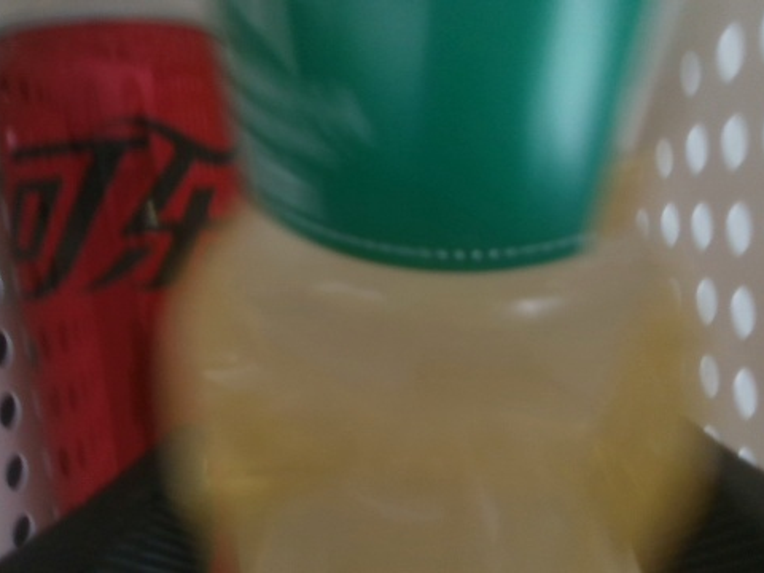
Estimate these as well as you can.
The move that takes the tool tip to the red can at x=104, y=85, in its own frame, is 0.076 m left, 0.054 m up and 0.082 m forward.
The bottle at x=425, y=349 lies roughly 0.116 m from the fingertips.
